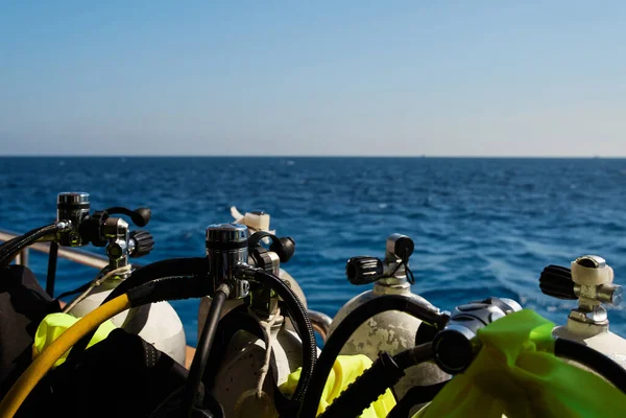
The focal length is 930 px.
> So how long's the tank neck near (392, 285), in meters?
I'd say 0.05 m.
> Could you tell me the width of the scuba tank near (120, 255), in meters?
0.17 m
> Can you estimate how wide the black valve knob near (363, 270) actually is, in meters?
0.04 m wide.
